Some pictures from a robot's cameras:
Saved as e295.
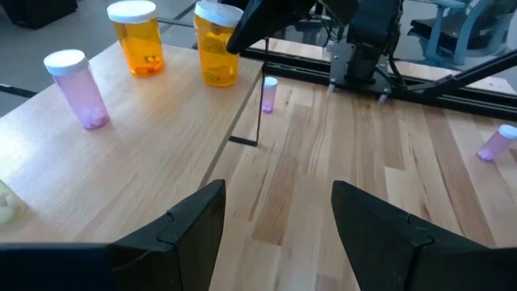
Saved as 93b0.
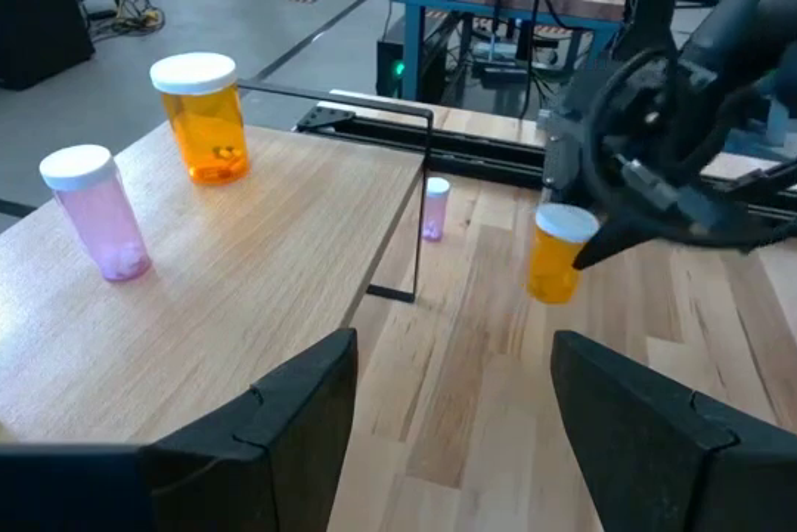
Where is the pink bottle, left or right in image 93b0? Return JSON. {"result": "left"}
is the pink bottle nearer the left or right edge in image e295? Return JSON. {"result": "left"}
